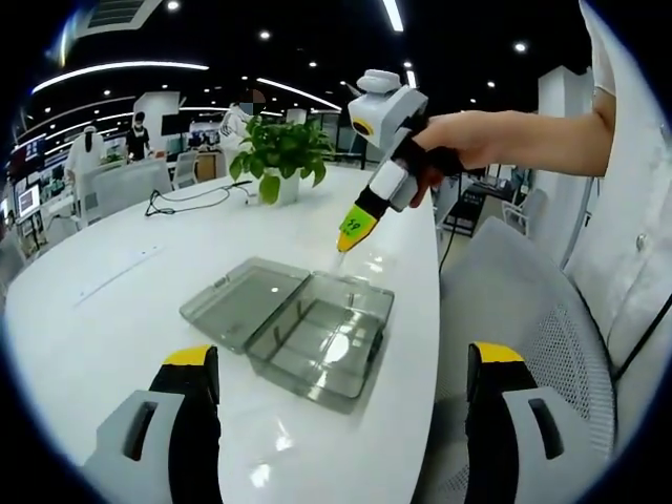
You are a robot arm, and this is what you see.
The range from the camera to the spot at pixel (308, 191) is 0.92m.
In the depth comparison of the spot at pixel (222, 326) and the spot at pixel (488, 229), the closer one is the spot at pixel (222, 326).
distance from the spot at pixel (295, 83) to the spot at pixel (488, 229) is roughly 5.44m
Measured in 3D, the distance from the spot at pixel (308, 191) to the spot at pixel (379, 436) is 0.90m.
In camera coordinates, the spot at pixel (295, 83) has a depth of 3.96m.
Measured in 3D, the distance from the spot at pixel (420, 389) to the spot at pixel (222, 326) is 0.23m.
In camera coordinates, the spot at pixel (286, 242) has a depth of 0.48m.
